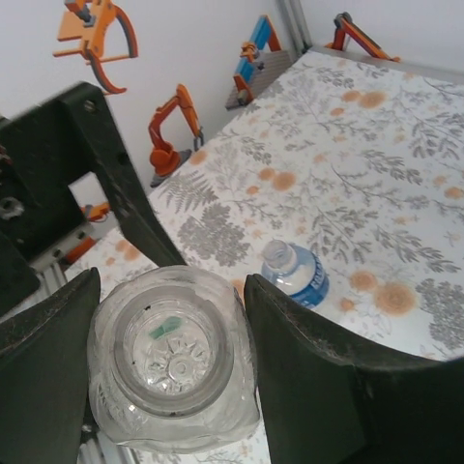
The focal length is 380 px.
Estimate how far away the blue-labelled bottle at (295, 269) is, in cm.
42.6
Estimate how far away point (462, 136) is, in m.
0.515
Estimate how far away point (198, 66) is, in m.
0.785
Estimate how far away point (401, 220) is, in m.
0.495
